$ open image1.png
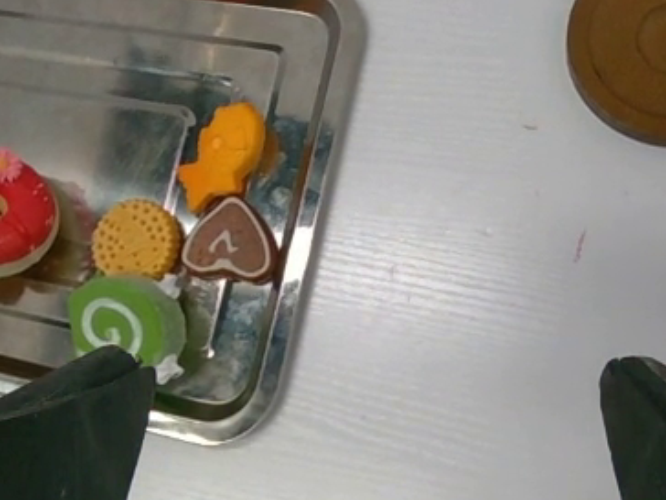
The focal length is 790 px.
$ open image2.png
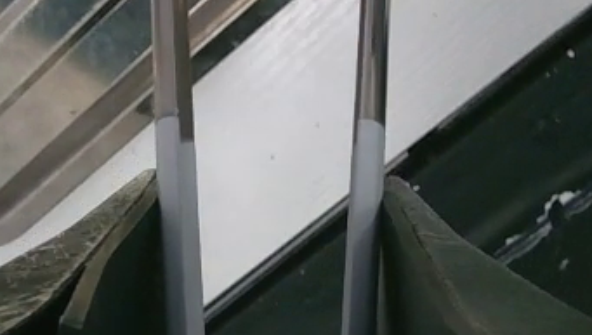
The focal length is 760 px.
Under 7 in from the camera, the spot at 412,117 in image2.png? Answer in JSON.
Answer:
{"result": false}
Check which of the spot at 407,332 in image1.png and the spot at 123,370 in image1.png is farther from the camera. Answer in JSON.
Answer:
{"result": "spot at 407,332 in image1.png"}
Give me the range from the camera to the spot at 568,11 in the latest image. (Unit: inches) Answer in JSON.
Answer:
{"result_in": 11.3}
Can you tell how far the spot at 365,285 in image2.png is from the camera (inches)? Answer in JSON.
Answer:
{"result_in": 4.9}
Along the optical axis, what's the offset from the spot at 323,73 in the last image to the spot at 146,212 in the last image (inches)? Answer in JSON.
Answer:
{"result_in": -7.1}
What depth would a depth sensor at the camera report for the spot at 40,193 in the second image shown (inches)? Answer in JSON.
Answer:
{"result_in": 12.6}
